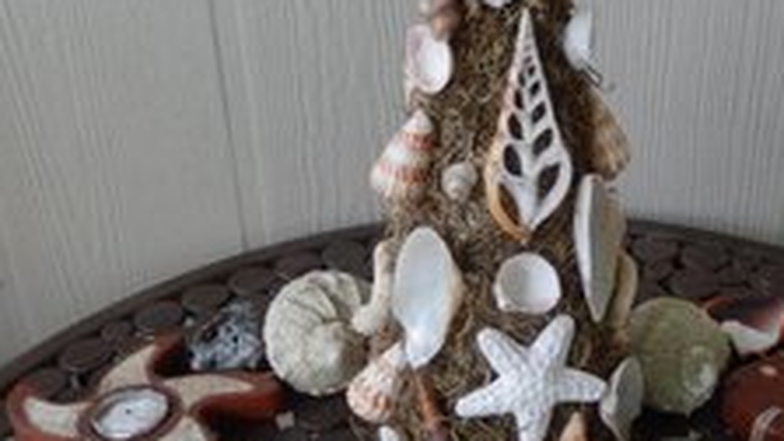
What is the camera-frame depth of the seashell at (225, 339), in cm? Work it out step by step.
Edges: (186, 345), (264, 345)
Real size across the line of sight ≈ 4.8 cm
Size in pixels = 264 - 186 = 78 px
Focal length ≈ 1010 px
Distance from the camera = focal length * real size / size in pixels = 1010 * 4.8 / 78 = 62.2 cm
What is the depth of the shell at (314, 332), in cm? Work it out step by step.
Edges: (314, 270), (314, 396)
Real size across the line of sight ≈ 7.4 cm
Size in pixels = 396 - 270 = 126 px
Distance from the camera = focal length * real size / size in pixels = 1010 * 7.4 / 126 = 59.3 cm
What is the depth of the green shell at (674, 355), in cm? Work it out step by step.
Edges: (680, 298), (680, 415)
Real size across the line of sight ≈ 6.0 cm
Size in pixels = 415 - 298 = 117 px
Distance from the camera = focal length * real size / size in pixels = 1010 * 6.0 / 117 = 51.8 cm
